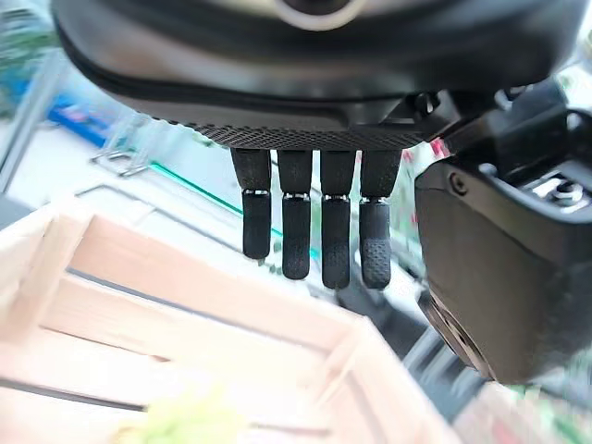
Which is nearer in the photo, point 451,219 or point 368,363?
point 451,219

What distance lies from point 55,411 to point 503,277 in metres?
0.271

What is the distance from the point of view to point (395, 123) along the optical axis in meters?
0.068

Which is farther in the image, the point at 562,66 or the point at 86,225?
the point at 86,225

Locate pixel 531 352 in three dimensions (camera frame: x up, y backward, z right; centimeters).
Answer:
(-3.1, -7.0, 5.6)

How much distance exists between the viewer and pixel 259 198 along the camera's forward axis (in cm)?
14.3

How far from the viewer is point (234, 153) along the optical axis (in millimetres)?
124

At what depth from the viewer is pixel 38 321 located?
22.4 cm

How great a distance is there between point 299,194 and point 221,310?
206mm

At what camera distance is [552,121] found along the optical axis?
55mm

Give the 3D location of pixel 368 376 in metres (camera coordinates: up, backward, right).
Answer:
(-0.170, -0.324, 0.069)

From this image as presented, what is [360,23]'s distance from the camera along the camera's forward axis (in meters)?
0.043

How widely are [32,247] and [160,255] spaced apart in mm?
89

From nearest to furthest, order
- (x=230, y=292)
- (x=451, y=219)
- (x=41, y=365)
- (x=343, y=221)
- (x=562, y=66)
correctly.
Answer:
1. (x=562, y=66)
2. (x=451, y=219)
3. (x=343, y=221)
4. (x=41, y=365)
5. (x=230, y=292)

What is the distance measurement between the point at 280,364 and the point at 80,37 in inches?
13.71

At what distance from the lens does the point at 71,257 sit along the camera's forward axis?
23.4cm

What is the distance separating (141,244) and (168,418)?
0.146m

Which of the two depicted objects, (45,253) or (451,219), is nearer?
(451,219)

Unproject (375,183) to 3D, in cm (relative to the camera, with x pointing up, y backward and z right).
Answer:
(2.3, -13.5, 3.2)

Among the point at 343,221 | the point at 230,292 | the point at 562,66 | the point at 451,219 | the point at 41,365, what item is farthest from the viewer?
the point at 230,292

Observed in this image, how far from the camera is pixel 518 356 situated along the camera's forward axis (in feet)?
0.245

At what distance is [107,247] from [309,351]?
9.70 inches

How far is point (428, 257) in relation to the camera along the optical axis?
0.090m
